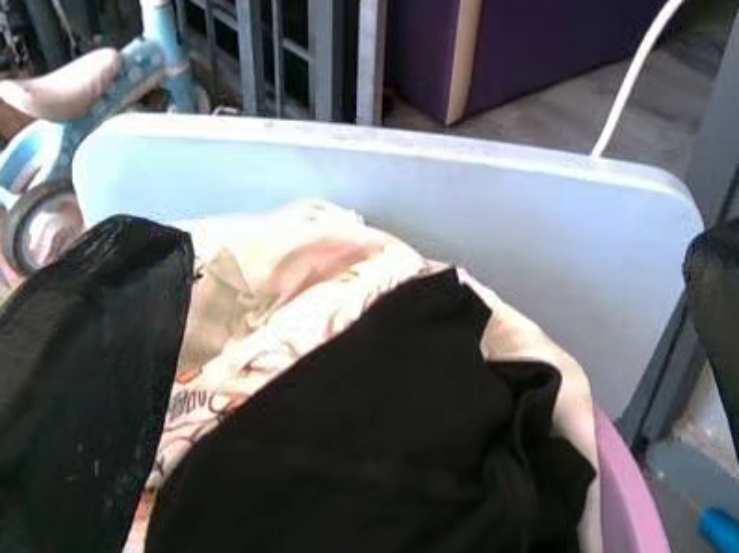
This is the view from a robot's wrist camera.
The estimated depth of the surface at column 121, row 372 from the camera is 8.0 cm.
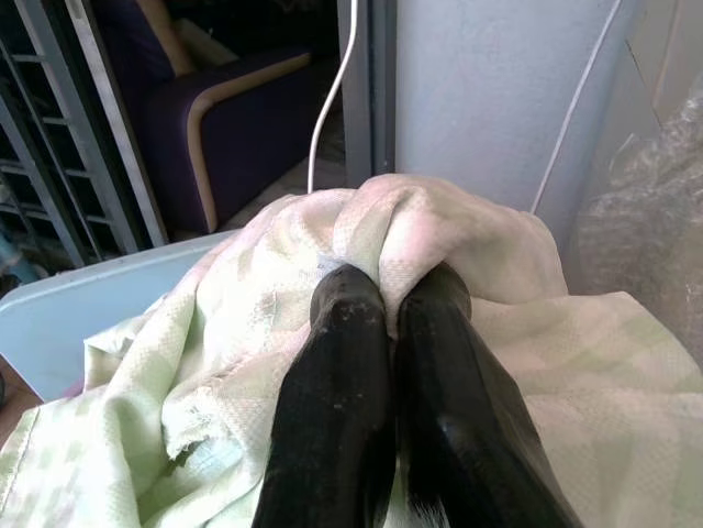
The estimated depth of the surface at column 304, row 364 from the camera is 6.4 cm.
